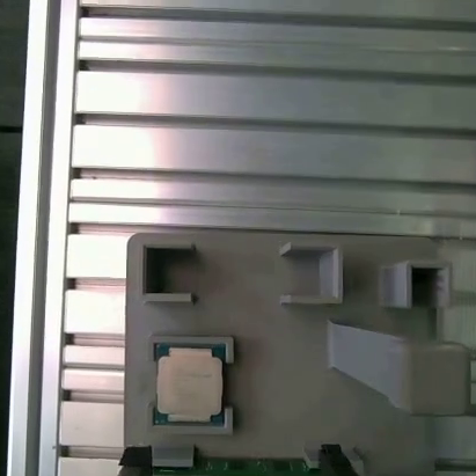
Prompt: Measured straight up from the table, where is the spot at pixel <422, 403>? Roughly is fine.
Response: 14 centimeters

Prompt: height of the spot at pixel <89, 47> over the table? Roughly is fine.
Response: 0 centimeters

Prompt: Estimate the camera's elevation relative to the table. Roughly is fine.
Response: 33 centimeters

